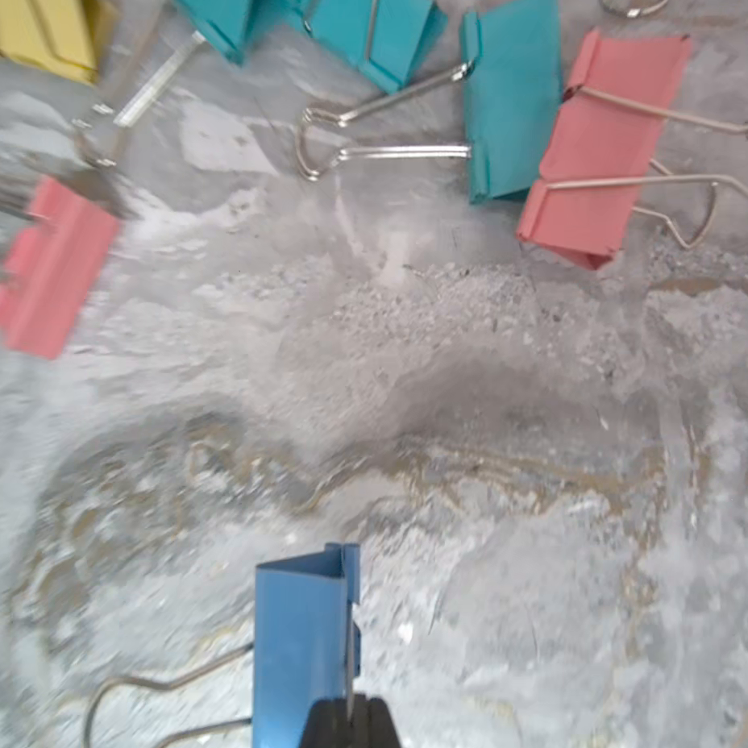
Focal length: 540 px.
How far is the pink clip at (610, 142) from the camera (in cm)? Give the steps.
Actual size ≈ 2.5 cm
Edge pixels: (555, 122), (651, 157)
Size in the image = sqrt((651 - 555)^2 + (157 - 122)^2) = 102 px
Depth = focal length * actual size / size in the image = 540 * 2.5 / 102 = 13.2 cm
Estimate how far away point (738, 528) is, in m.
0.161
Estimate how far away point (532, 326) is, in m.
0.168
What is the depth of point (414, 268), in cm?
17.2
